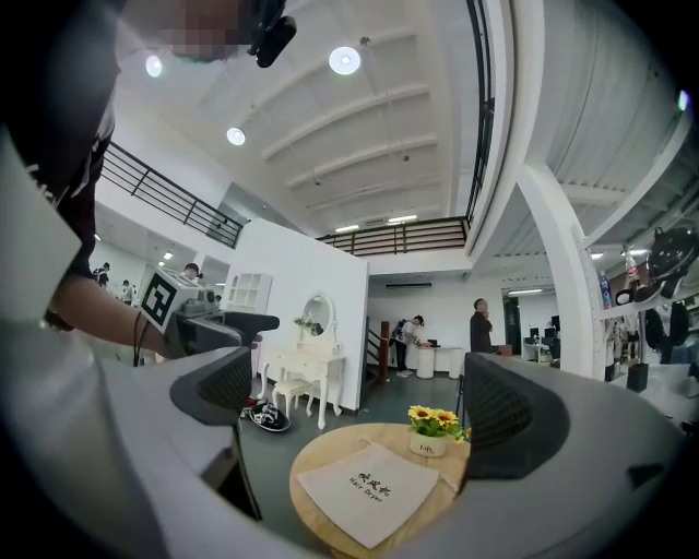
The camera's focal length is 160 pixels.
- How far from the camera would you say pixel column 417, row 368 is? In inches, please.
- 139.2 in
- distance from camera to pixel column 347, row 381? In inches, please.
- 74.1 in
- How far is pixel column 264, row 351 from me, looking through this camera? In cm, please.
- 259.7 cm
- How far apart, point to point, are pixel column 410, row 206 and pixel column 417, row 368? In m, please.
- 5.834 m
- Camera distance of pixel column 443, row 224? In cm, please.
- 354.6 cm
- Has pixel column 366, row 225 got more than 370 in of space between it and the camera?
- no
